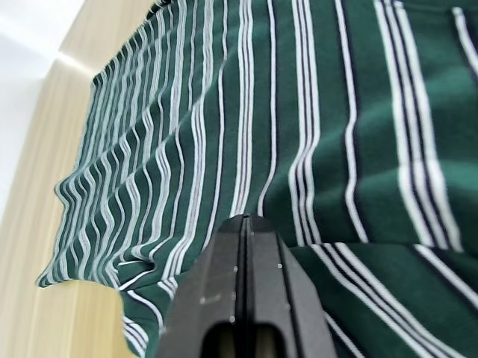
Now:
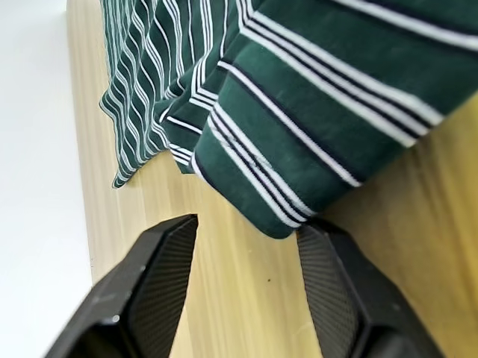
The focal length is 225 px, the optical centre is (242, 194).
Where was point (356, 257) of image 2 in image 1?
on the gripper
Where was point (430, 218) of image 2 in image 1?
out of view
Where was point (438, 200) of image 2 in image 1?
out of view
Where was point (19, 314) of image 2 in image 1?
out of view
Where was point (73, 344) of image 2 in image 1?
on the gripper
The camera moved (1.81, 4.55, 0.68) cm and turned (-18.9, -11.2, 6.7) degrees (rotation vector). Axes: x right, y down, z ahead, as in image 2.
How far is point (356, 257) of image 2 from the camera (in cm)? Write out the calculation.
In image 1: it moves with the camera, so can't triangulate
Depth by eye ≈ 6.4 cm
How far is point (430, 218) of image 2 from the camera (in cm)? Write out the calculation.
In image 1: out of view, so can't triangulate
Depth by eye ≈ 7.0 cm
